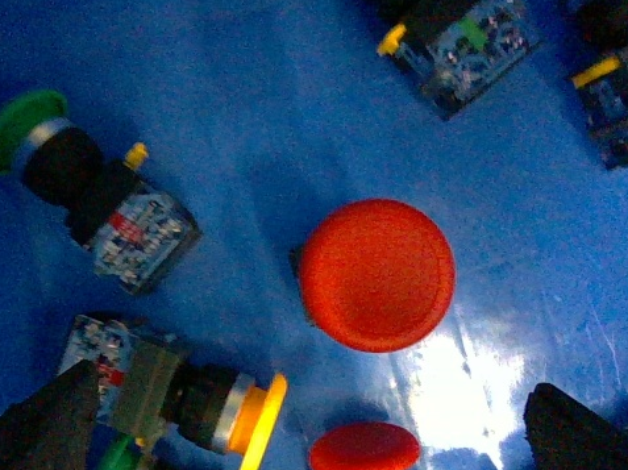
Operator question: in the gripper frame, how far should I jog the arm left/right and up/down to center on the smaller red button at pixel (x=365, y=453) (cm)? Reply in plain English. To line the gripper up with the smaller red button at pixel (x=365, y=453) in its own frame, it should move 2.5 centimeters right and 6.7 centimeters down.
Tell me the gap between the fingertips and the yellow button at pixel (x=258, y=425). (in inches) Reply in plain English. The gap between the jaw tips and the yellow button at pixel (x=258, y=425) is about 2.8 inches.
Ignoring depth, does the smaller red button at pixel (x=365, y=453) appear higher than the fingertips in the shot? No.
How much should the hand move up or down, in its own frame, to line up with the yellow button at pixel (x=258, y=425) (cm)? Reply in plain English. The gripper's vertical error to the yellow button at pixel (x=258, y=425), expressed in its own frame, is 5.6 centimeters down.
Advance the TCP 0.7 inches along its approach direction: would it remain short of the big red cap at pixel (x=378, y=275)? yes
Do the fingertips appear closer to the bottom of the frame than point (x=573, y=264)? Yes.
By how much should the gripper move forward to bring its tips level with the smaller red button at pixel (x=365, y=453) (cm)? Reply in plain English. In the pointing direction, the distance still to close between the jaws and the smaller red button at pixel (x=365, y=453) is 4.0 centimeters.
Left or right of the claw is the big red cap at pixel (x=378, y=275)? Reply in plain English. From the hand's current position, the big red cap at pixel (x=378, y=275) is to the right.
